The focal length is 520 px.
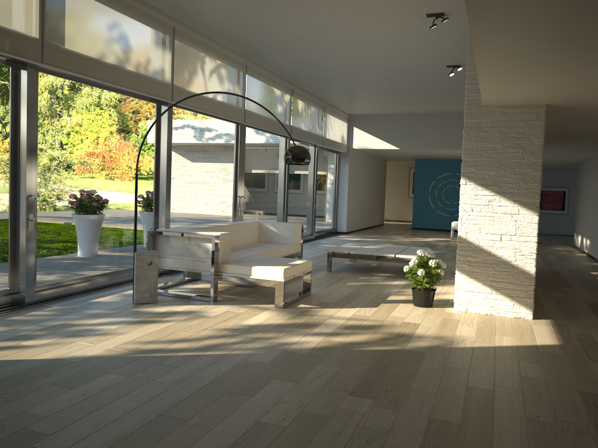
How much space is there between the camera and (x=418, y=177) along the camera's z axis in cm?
1600

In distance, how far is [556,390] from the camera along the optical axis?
300 cm

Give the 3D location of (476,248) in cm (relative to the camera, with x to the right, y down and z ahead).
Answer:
(167, 30, 489)

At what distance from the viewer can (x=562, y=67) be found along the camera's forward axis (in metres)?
3.31

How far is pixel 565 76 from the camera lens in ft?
11.6

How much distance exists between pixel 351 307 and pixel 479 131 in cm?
205

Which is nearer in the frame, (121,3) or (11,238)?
(11,238)

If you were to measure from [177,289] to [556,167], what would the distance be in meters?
11.9

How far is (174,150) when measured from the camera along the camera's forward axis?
250 inches

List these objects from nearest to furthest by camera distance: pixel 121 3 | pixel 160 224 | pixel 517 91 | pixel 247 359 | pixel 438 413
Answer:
pixel 438 413 → pixel 247 359 → pixel 517 91 → pixel 121 3 → pixel 160 224

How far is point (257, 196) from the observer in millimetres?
8622

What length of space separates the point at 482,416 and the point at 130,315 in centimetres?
290

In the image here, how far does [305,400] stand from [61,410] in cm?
120

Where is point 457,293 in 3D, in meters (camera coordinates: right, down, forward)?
(1.52, 0.73, 4.97)

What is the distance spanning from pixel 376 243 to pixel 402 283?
16.1 feet

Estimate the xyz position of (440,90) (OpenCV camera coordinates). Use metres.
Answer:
(2.64, -2.36, 9.66)

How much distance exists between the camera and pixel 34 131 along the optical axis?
4487 mm

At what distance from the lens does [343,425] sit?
2453mm

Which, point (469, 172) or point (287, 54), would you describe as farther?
point (287, 54)

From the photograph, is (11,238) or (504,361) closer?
(504,361)

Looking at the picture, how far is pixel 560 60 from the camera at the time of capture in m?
3.15

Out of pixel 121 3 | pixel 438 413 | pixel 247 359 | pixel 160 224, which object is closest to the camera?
pixel 438 413

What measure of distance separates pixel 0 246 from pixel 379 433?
11.8 feet
